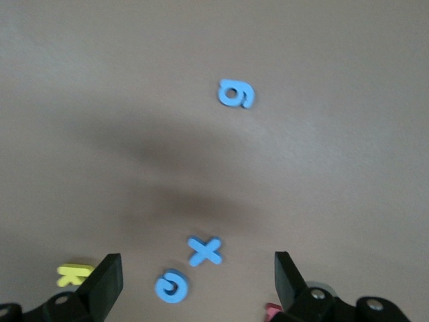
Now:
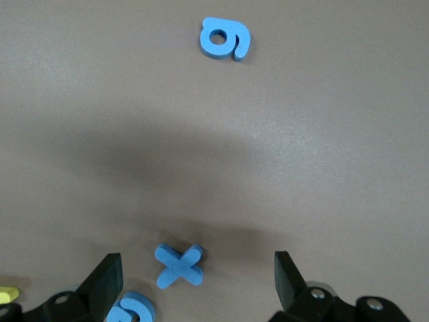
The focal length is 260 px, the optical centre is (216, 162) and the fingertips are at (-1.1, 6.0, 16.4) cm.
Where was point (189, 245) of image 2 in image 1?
[212, 237]
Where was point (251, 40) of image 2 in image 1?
[254, 95]
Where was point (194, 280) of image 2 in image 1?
[216, 260]
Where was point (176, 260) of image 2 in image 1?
[203, 247]
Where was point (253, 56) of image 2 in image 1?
[256, 106]
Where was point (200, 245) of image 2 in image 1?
[219, 237]
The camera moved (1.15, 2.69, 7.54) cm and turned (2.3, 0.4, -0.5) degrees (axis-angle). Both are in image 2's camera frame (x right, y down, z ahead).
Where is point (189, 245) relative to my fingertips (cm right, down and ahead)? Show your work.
Match in image 1: (212, 237)
Lens distortion: small
With the camera's turn undone = (212, 237) rotated by (-2.3, -0.4, 0.5) degrees = (209, 248)
Disparity in x = 209 - 189 = 20 px
Pixels from centre = 209 - 216 = -7 px
Depth = (focal length · move right - pixels from centre · move ahead) / disparity = (260 · 1.15 - (-7) · 7.54) / 20 = (299 - (-52.78)) / 20 = 351.78 / 20 = 17.6 cm
Right of the camera = (x - centre x) · depth / focal length = (189 - 216) · 17.6 / 260 = -1.8 cm
Down from the camera = (y - centre y) · depth / focal length = (245 - 162) · 17.6 / 260 = 5.6 cm
Offset = (right, down, depth) - fingertips = (-1.8, 5.6, 17.6) - (-1.1, 6.0, 16.4) = (-0.7, -0.4, 1.2) cm
Would the fingertips close on that exact spot? maybe
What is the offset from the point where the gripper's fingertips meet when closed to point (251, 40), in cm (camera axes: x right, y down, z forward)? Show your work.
Match in image 1: (254, 95)
Lens distortion: small
With the camera's turn undone = (254, 95) rotated by (-2.3, -0.4, 0.5) degrees = (252, 106)
Disparity in y = 106 - 40 = 66 px
Pixels from centre = 106 - 162 = -56 px
Depth = (focal length · move down - pixels from centre · move ahead) / disparity = (260 · 2.69 - (-56) · 7.54) / 66 = (699.4 - (-422.24)) / 66 = 1121.64 / 66 = 17.0 cm
Right of the camera = (x - centre x) · depth / focal length = (251 - 216) · 17.0 / 260 = 2.3 cm
Down from the camera = (y - centre y) · depth / focal length = (40 - 162) · 17.0 / 260 = -8.0 cm
Offset = (right, down, depth) - fingertips = (2.3, -8.0, 17.0) - (-1.1, 6.0, 16.4) = (3.4, -14.0, 0.6) cm
Would the fingertips close on that exact spot? no
